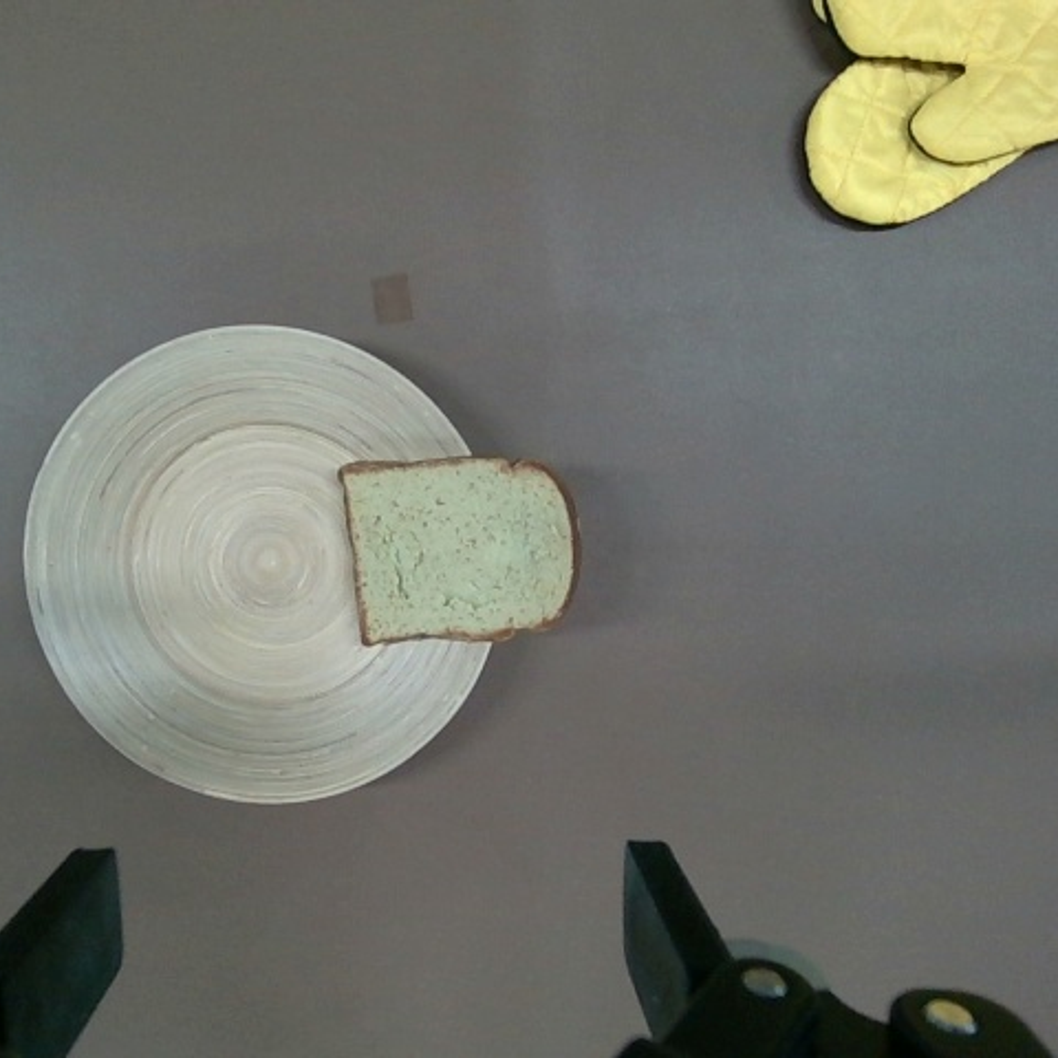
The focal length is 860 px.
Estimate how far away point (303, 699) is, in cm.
57.1
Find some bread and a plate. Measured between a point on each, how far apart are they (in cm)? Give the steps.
Bread: at (463, 545), depth: about 51.5 cm
Plate: at (190, 571), depth: about 56.7 cm
Gap across the image: about 18.0 cm
Depth gap = 56.7 - 51.5 = 5.2 cm
Distance = sqrt(gap across the image^2 + depth gap^2) = sqrt(18.0^2 + 5.2^2) = 18.7 cm
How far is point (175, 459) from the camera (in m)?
0.55
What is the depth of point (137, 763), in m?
0.60
